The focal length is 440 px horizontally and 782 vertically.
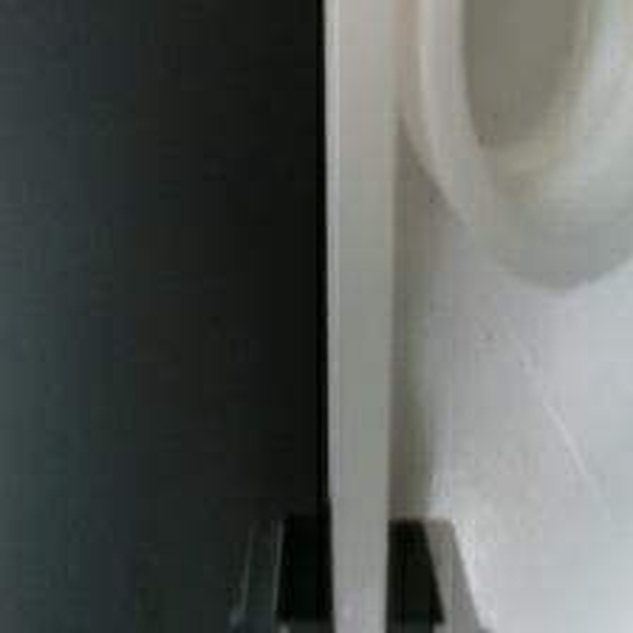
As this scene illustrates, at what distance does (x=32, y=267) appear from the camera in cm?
10.2

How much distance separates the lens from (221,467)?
0.11 m

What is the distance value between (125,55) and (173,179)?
0.65 inches

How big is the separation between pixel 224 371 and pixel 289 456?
0.02 m

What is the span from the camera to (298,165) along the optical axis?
0.308 feet

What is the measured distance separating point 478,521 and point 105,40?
9.1 centimetres

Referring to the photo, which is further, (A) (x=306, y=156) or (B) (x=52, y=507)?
(B) (x=52, y=507)

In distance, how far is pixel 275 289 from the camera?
100 mm

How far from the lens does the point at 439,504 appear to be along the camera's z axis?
85mm

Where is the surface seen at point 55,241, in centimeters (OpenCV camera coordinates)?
(-6.0, -0.9, 10.1)

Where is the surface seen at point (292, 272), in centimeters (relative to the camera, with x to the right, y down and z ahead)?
(-0.6, -0.5, 9.9)

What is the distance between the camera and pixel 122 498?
113mm

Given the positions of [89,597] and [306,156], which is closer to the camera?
[306,156]

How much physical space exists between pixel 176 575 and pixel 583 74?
4.29 inches

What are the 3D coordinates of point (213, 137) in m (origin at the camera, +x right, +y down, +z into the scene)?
(-0.023, -0.021, 0.094)

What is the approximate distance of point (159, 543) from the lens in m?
0.12

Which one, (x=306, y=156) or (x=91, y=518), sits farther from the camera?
(x=91, y=518)

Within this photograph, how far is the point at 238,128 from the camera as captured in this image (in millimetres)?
93

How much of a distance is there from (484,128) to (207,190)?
56mm

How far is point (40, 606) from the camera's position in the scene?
4.78 inches

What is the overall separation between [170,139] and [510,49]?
0.07 m
